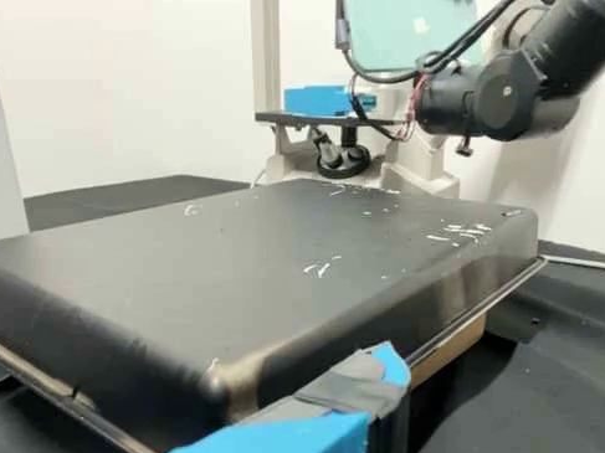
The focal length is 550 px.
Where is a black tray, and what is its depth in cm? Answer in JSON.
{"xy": [224, 272], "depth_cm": 31.4}
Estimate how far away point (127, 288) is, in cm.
29.1
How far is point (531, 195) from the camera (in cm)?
76.7
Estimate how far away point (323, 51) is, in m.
0.924
